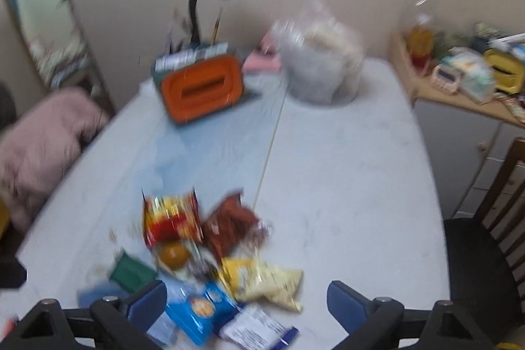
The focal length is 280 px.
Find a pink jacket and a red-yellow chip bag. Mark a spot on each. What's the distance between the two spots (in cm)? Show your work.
Pink jacket: at (41, 148), depth ≈ 86.3 cm
Red-yellow chip bag: at (170, 217), depth ≈ 39.1 cm
Gap in the image plane ≈ 74.9 cm
Depth gap = 86.3 − 39.1 = 47.2 cm
Distance = √(gap in the image plane² + depth gap²) = √(74.9² + 47.2²) = 88.5 cm
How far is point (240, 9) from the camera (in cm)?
79.8
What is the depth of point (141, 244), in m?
0.44
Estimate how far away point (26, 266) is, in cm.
44.2
